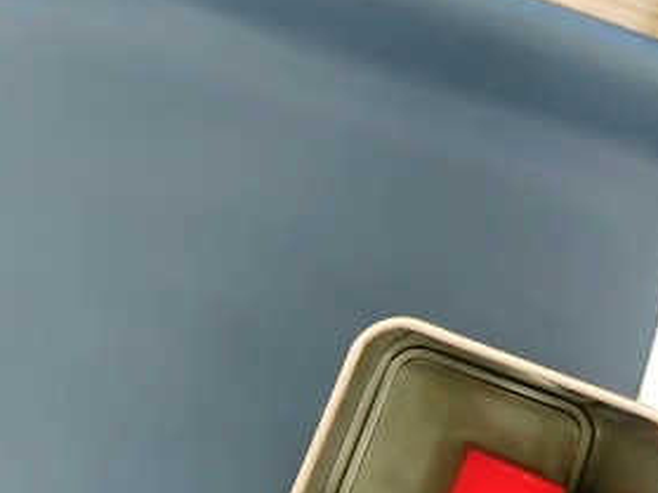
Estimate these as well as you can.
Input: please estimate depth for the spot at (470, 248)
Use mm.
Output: around 179 millimetres
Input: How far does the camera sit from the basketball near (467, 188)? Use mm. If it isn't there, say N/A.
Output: N/A
